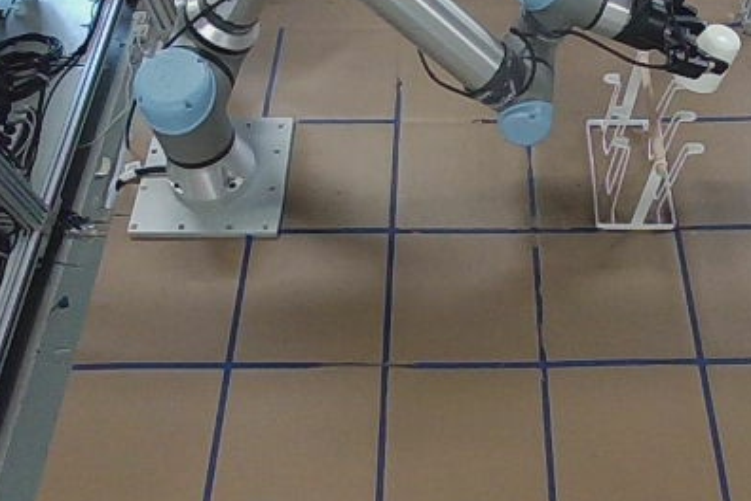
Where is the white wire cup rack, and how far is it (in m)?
(632, 190), 1.207 m
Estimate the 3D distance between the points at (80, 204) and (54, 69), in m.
0.465
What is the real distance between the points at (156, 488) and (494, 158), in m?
0.752
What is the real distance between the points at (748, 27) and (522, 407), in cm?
91.0
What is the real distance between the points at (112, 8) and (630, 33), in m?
2.094
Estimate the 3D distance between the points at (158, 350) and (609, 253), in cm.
73.0
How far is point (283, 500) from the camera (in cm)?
96.6
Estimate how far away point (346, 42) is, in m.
1.400
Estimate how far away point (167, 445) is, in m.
1.004
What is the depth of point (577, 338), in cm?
108.2
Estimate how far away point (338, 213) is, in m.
1.199
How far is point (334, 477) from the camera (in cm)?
97.9
